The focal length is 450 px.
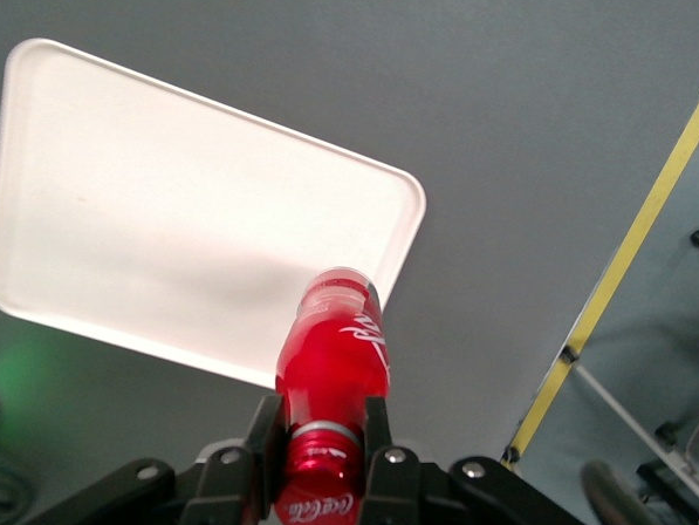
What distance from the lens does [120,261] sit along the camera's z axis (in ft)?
1.412

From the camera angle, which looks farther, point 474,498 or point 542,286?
point 542,286

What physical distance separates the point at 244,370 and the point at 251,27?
0.328 metres

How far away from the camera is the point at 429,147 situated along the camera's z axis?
1.371ft

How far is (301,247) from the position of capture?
17.28 inches

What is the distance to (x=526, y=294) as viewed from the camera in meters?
0.469

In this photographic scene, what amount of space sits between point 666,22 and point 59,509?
0.529 metres

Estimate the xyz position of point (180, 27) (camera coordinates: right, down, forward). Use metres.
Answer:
(-0.141, -0.196, 0.374)

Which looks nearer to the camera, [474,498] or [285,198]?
[474,498]

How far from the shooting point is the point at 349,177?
42.0 cm

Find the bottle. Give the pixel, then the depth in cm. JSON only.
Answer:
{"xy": [334, 352], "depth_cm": 16.4}

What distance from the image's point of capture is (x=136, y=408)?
1.566 ft

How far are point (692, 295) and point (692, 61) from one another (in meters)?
1.143

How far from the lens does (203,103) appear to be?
39.2 centimetres

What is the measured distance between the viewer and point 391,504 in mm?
83

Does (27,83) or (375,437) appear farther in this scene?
(27,83)

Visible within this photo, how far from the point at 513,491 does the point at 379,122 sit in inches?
14.19

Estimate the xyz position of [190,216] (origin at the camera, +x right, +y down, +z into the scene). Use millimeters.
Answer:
(-149, -43, 421)
